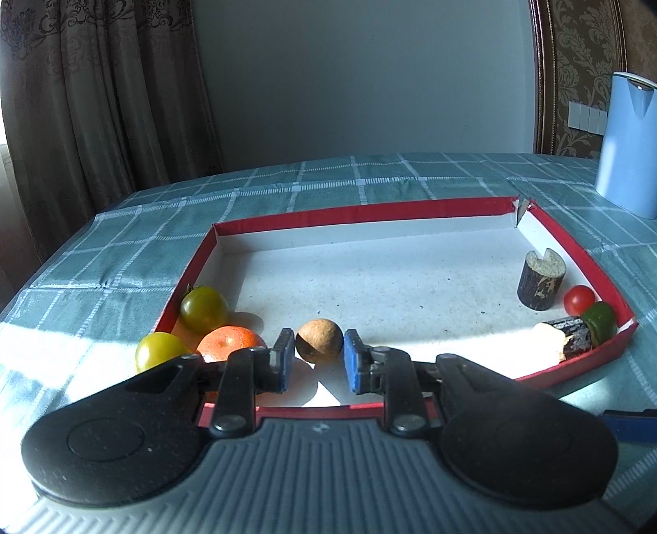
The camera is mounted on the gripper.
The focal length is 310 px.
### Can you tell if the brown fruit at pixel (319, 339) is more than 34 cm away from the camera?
nope

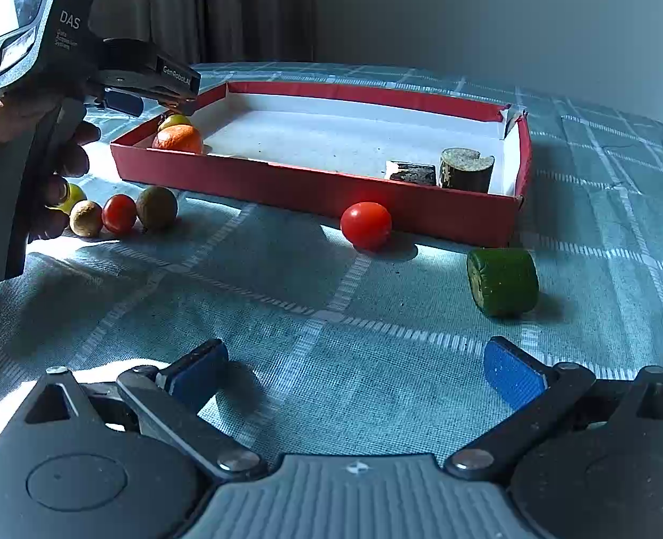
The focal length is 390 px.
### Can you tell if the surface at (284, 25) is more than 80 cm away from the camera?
yep

